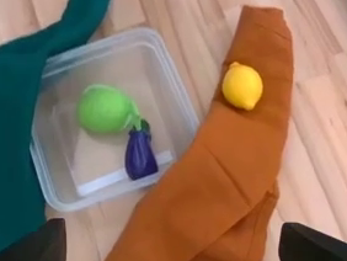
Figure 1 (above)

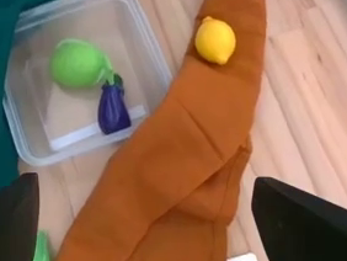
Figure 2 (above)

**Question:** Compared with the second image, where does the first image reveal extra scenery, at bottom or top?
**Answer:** top

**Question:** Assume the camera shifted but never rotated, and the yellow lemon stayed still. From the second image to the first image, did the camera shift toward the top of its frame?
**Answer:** yes

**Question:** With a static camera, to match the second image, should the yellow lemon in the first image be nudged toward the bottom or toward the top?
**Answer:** toward the top

